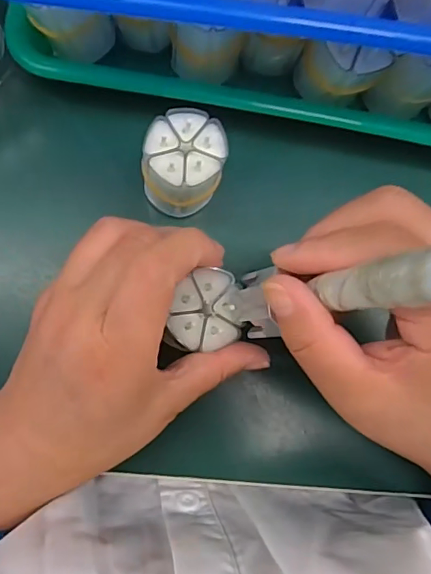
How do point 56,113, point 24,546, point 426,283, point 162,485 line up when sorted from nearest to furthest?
point 426,283, point 24,546, point 162,485, point 56,113

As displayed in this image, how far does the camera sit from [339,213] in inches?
8.15

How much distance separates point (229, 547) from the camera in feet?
0.708

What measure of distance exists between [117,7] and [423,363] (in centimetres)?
20.0

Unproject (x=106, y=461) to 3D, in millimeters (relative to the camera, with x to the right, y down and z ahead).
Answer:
(-49, 78, 217)

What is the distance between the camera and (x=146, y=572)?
0.192 meters

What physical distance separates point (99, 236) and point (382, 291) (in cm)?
11.7

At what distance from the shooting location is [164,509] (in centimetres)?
25.9

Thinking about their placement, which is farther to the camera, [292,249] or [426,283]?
[292,249]

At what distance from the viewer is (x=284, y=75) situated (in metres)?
0.307

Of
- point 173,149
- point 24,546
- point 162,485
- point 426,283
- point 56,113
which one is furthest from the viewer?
point 56,113

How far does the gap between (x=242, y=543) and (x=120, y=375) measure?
99mm

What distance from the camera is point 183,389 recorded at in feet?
0.749

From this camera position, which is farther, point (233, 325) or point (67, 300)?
point (233, 325)

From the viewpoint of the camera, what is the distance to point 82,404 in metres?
0.194

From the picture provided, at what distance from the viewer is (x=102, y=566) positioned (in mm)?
187

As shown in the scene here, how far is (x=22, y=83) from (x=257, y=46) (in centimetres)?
14.1

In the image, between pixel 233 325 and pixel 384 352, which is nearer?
pixel 384 352

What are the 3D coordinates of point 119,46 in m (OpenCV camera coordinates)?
(-0.057, -0.140, 0.290)

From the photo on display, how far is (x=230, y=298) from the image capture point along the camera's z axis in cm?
23.3

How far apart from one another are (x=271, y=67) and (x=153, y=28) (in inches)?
2.85

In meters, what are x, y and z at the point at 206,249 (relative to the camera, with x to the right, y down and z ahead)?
(-0.004, -0.015, 0.202)

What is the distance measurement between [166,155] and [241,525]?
0.597ft
